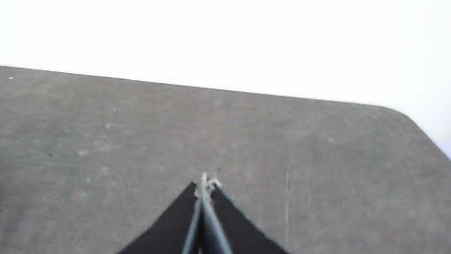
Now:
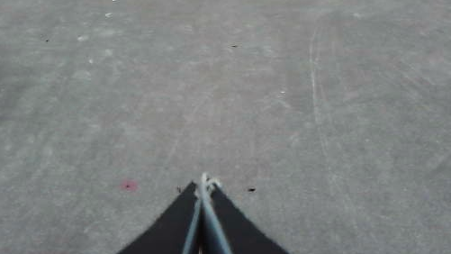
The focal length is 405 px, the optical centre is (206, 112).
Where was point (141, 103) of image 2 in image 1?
[130, 232]
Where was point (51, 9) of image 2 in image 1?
[57, 117]
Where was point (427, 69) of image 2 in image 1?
[388, 209]
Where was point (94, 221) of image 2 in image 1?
out of view
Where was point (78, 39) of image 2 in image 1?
[79, 153]
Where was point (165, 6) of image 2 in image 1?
[160, 119]
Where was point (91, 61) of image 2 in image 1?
[88, 181]
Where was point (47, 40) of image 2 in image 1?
[50, 154]
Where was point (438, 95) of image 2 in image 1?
[396, 239]
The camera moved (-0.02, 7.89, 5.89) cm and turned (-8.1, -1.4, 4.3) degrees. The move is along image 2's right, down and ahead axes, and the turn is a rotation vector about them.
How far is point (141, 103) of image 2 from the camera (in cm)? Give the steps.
In image 1: (130, 232)
Lens distortion: small
Without the rotation = (130, 232) rotated by (8.1, 1.4, -4.3) degrees = (149, 176)
Disparity in y = 176 - 103 = 73 px
Pixels from centre = 176 - 112 = 64 px
Depth = (focal length * move down - pixels from centre * move ahead) / disparity = (405 * 7.89 - 64 * 5.89) / 73 = (3195.45 - 376.96) / 73 = 2818.49 / 73 = 38.6 cm
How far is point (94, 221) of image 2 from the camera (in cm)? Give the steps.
In image 1: out of view, so can't triangulate
Depth by eye ~ 26.7 cm
